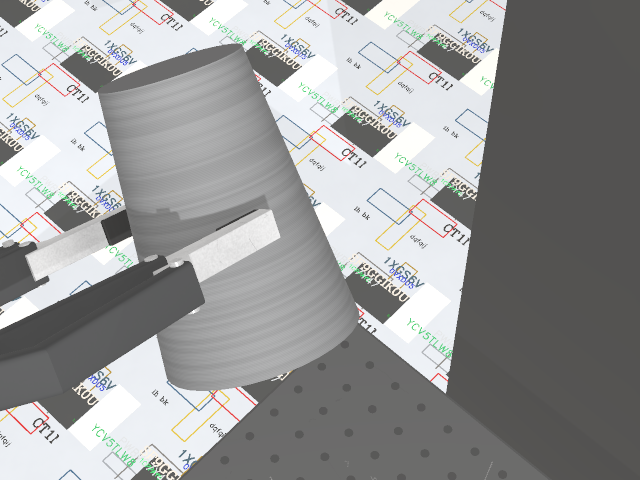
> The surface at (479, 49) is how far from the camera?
It's about 2.04 m away.
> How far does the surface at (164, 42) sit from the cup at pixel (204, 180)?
Looks like 1.67 m.
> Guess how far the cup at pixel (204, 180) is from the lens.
It's 0.44 m away.
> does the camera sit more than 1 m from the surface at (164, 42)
Yes
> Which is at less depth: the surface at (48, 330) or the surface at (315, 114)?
The surface at (48, 330), by the look of it.
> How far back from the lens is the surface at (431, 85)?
Somewhere near 2.00 m.
